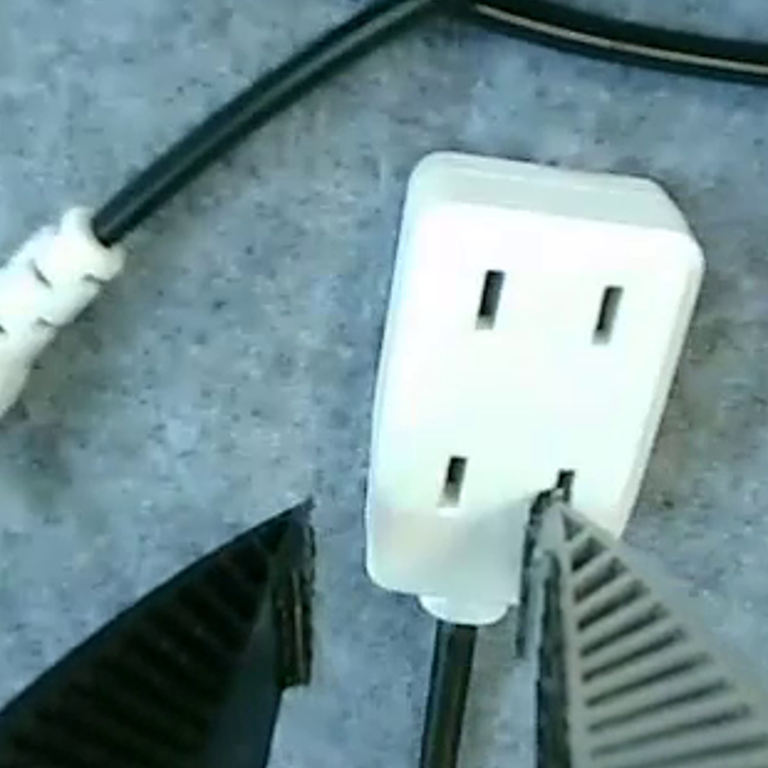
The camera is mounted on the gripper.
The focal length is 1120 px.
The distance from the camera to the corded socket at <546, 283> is 135 mm.
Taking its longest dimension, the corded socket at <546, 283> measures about 62 mm.
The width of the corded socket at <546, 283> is 36 mm.
